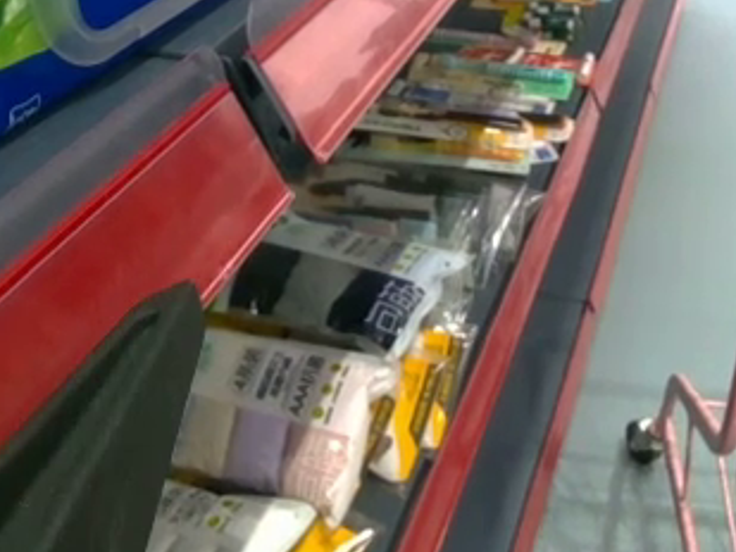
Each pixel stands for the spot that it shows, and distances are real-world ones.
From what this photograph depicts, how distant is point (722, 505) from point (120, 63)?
113.3 centimetres

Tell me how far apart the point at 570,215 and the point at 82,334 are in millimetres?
1344

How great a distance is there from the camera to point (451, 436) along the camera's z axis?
0.649 m

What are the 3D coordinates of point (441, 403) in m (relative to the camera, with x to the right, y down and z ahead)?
(0.062, 0.106, 0.645)

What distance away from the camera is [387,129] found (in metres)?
0.997

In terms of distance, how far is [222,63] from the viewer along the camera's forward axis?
233 millimetres

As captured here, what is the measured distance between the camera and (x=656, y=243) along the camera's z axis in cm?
155.5

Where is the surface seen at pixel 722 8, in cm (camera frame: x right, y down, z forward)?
(107.6, -81.0, 236.3)

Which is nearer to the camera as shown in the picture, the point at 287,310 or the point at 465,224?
the point at 287,310

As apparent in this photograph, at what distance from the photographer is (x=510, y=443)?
108.4 centimetres

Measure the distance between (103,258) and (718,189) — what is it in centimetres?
171.9

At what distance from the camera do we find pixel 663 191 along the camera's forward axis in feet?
5.491

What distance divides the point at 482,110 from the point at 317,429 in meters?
0.583

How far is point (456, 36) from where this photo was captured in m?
1.231

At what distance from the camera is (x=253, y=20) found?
0.246 m

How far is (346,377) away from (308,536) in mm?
119

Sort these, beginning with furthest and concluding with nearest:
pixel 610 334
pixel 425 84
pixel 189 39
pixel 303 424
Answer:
pixel 610 334 → pixel 425 84 → pixel 303 424 → pixel 189 39

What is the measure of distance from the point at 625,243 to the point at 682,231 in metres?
0.137

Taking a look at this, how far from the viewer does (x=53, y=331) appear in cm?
17.5

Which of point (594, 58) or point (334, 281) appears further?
point (594, 58)

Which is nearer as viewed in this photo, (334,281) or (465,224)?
(334,281)

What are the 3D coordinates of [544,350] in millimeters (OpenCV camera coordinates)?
(276, 118, 1211)

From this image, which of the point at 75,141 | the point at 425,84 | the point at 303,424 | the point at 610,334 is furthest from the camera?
the point at 610,334
